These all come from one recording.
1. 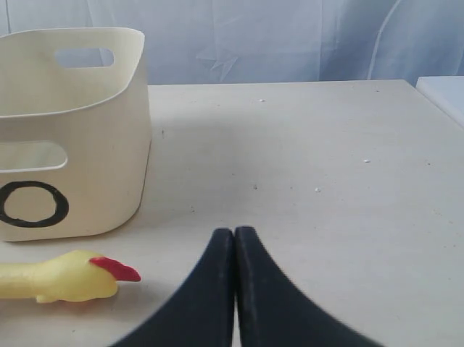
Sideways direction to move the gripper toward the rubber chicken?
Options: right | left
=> left
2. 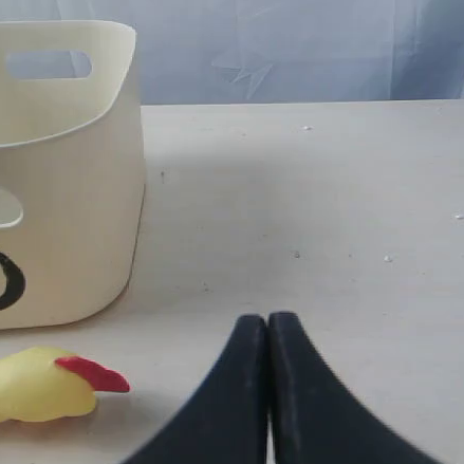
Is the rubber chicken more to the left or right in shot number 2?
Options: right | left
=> left
